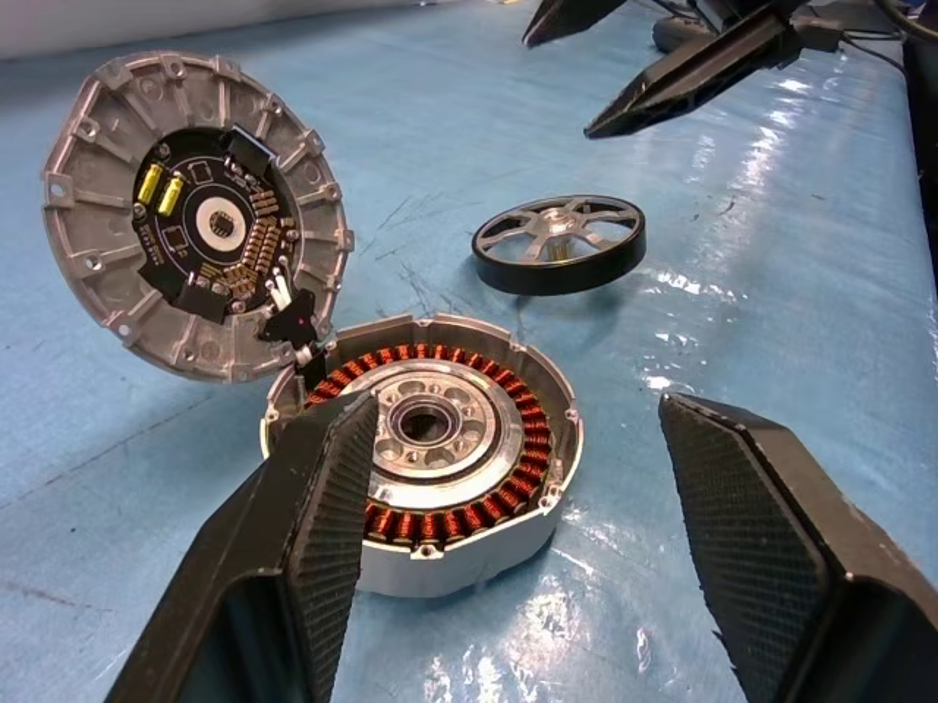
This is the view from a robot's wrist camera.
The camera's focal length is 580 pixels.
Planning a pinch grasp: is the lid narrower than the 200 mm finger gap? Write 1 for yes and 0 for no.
1
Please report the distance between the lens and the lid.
Approx. 161 mm
